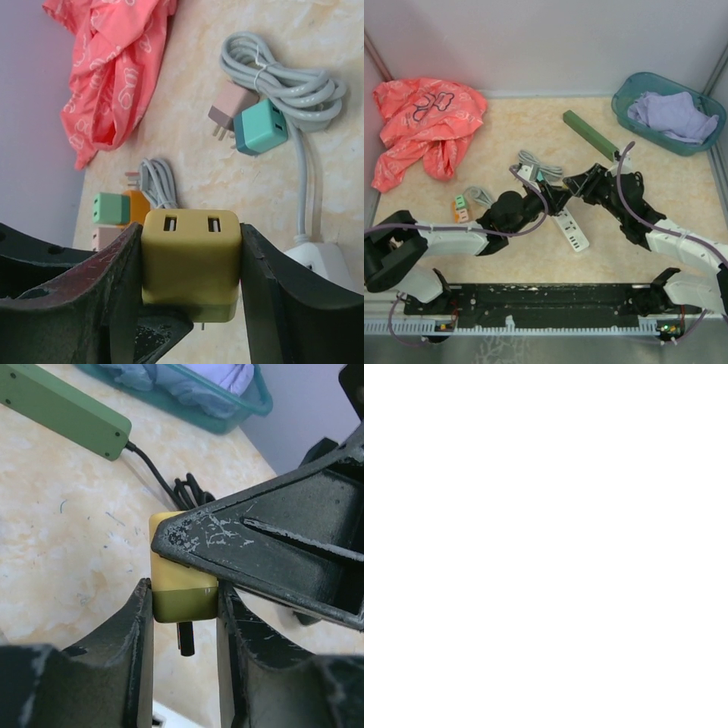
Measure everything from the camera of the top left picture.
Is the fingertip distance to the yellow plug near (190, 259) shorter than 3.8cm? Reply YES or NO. YES
